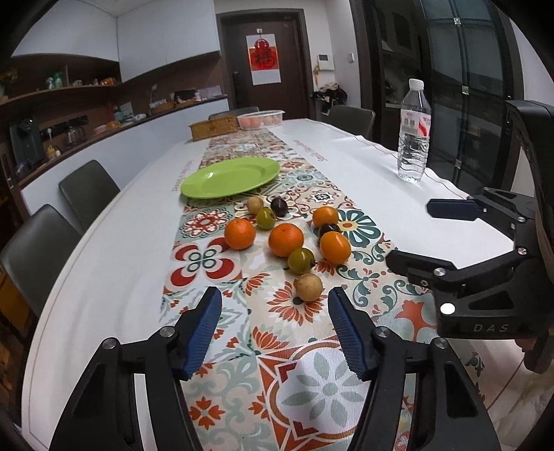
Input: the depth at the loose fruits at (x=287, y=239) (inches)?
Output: About 9.1 inches.
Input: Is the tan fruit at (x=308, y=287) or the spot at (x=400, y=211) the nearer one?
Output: Pretty sure it's the tan fruit at (x=308, y=287).
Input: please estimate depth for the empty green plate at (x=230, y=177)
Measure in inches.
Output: 18.4 inches or so.
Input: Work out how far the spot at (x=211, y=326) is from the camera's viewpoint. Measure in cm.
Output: The camera is 9.7 centimetres from the spot at (x=211, y=326).
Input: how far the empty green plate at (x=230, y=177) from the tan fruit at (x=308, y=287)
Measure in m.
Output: Around 0.358 metres.
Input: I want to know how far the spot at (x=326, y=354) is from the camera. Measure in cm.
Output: It's 15.2 centimetres away.
